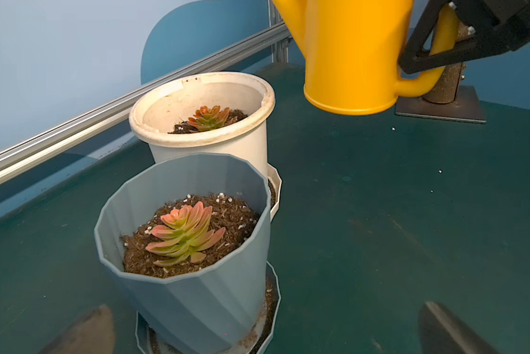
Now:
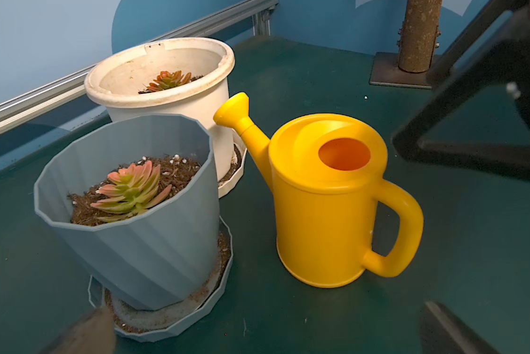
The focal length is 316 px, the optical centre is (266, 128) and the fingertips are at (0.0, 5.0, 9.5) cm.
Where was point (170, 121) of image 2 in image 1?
[218, 160]
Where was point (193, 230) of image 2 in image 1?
[251, 277]
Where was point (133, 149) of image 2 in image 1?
[179, 188]
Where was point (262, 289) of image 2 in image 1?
[311, 334]
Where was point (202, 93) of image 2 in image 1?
[247, 132]
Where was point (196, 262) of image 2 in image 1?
[250, 308]
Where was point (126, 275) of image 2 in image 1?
[185, 324]
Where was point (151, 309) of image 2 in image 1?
out of view
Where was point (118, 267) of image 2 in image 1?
[180, 317]
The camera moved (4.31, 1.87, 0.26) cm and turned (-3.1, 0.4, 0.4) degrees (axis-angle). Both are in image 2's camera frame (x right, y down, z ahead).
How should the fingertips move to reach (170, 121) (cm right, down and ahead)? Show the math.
In image 1: (218, 160)
Lens distortion: small
Without the rotation = (218, 160) rotated by (3.1, -0.4, -0.4) degrees = (216, 143)
Shift in x = 216 - 170 = 46 px
Pixels from centre = 216 - 266 = -50 px
Depth = (focal length · move right - pixels from centre · move ahead) / shift = (316 · 4.31 - (-50) · 0.26) / 46 = (1361.96 - (-13)) / 46 = 1374.96 / 46 = 29.9 cm
Right of the camera = (x - centre x) · depth / focal length = (170 - 266) · 29.9 / 316 = -9.1 cm
Down from the camera = (y - centre y) · depth / focal length = (121 - 128) · 29.9 / 316 = -0.7 cm
From the fingertips = (right, down, depth) - fingertips = (-9.1, -0.7, 29.9) - (0.0, 5.0, 9.5) = (-9.1, -5.7, 20.4) cm
Between the fingers? no
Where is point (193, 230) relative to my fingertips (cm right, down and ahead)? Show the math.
In image 1: (251, 277)
Lens distortion: small
Without the rotation = (251, 277) rotated by (3.1, -0.4, -0.4) degrees = (250, 257)
Shift in x = 250 - 193 = 57 px
Pixels from centre = 250 - 266 = -16 px
Depth = (focal length · move right - pixels from centre · move ahead) / shift = (316 · 4.31 - (-16) · 0.26) / 57 = (1361.96 - (-4.16)) / 57 = 1366.12 / 57 = 24.0 cm
Right of the camera ≈ -5.5 cm
Down from the camera ≈ 7.2 cm
From the fingertips = (right, down, depth) - fingertips = (-5.5, 7.2, 24.0) - (0.0, 5.0, 9.5) = (-5.5, 2.2, 14.5) cm
Between the fingers? no
